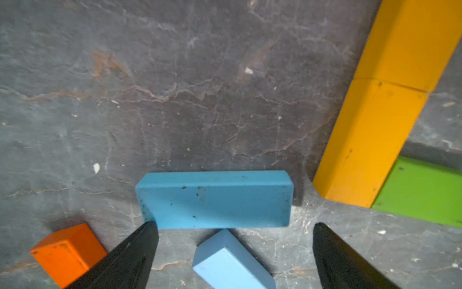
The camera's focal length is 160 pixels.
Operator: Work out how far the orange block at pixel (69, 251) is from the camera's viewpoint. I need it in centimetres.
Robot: 10.0 cm.
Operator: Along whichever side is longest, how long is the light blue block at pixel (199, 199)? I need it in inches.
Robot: 3.4 in.
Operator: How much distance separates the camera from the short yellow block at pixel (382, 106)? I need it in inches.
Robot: 3.0 in.
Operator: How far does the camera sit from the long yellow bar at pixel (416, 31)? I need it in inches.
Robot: 2.6 in.
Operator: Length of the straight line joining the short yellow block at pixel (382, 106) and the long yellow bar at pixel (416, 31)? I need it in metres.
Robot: 0.030 m.
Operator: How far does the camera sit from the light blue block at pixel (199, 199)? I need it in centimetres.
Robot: 9.0 cm.
